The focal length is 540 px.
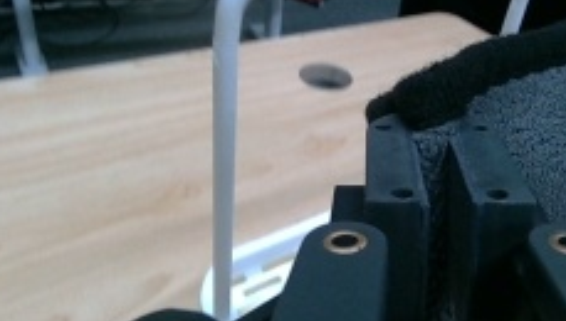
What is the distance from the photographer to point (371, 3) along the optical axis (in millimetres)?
2380

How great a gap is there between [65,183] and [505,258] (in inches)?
12.74

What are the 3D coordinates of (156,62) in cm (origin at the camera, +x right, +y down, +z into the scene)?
(-10.7, -8.5, 48.4)

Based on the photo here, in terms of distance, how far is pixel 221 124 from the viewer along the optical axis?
0.602 feet

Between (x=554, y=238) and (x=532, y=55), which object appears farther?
(x=532, y=55)

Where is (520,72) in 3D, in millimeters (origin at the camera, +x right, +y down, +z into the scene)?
(57, -21, 121)

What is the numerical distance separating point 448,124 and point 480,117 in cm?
1.3

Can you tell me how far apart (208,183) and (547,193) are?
0.878ft

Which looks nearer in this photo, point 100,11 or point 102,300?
point 102,300

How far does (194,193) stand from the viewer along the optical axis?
35.5 cm

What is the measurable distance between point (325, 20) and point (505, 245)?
7.133 feet

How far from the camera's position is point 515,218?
7.2 cm

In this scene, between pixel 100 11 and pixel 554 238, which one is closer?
pixel 554 238

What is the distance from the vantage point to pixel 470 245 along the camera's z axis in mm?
76

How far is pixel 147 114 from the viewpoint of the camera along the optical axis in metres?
0.419

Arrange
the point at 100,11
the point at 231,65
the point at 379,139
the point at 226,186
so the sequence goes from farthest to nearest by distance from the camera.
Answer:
the point at 100,11
the point at 226,186
the point at 231,65
the point at 379,139

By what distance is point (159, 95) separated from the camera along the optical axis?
0.443m

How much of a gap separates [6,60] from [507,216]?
1805 mm

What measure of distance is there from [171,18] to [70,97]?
1.648m

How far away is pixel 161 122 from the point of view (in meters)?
0.413

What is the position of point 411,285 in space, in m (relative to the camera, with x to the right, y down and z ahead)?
(0.019, 0.018, 0.078)

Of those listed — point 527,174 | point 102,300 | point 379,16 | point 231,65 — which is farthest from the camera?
point 379,16

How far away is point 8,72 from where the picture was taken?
161.0 centimetres
